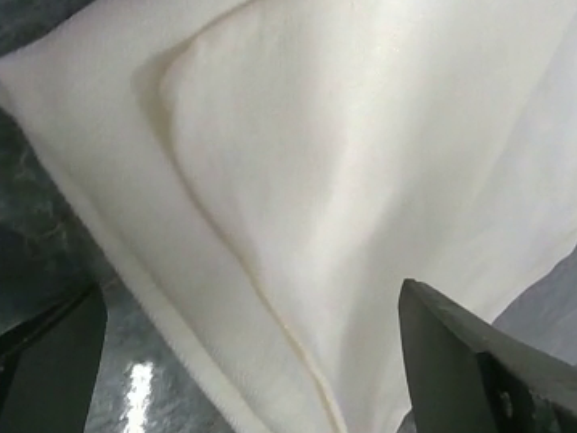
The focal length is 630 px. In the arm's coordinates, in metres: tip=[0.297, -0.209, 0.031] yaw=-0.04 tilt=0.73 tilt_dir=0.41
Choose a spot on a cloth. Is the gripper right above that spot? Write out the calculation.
Cloth: pixel (351, 97)
Going straight down, the gripper lands at: (216, 274)
Error right in the picture: about 0.045 m
Error up in the picture: about 0.035 m
Picture right, in the arm's axes = (cos(yaw), sin(yaw)) = (cos(-0.04), sin(-0.04)) = (0.999, -0.040)
Picture up, in the arm's axes = (-sin(yaw), cos(yaw)) = (0.040, 0.999)
Move = error right * picture right + error up * picture up = 0.045 * (0.999, -0.040) + 0.035 * (0.040, 0.999) = (0.046, 0.033) m
Goal = tip + move = (0.297, -0.209) + (0.046, 0.033) = (0.343, -0.176) m
Distance to move = sqrt(0.046^2 + 0.033^2) = 0.057 m
Lined up (within 0.02 m)? 0.057 >= 0.02, so no
